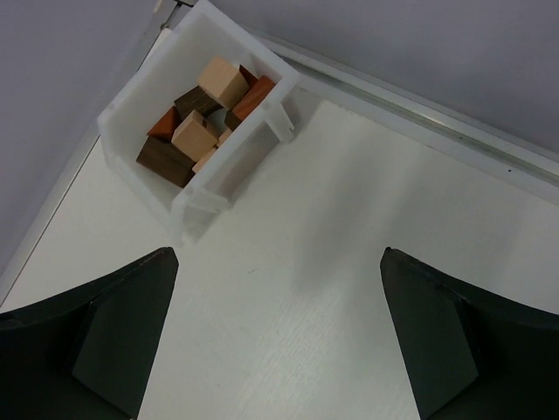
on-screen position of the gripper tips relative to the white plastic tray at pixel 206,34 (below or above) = below
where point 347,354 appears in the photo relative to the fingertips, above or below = below
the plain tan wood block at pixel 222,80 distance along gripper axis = 196 mm
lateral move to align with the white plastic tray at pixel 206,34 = left 66 mm
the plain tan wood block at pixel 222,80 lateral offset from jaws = left 48 mm
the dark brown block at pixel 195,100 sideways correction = left 81 mm
